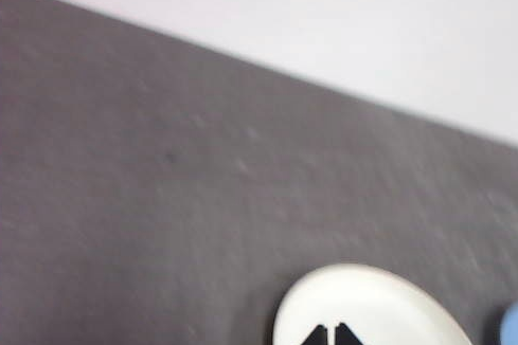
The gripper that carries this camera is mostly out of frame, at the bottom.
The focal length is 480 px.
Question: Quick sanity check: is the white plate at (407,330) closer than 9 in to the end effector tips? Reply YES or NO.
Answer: NO

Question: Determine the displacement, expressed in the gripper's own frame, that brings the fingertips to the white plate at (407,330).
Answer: right: 2.8 in, down: 7.3 in, forward: 11.3 in

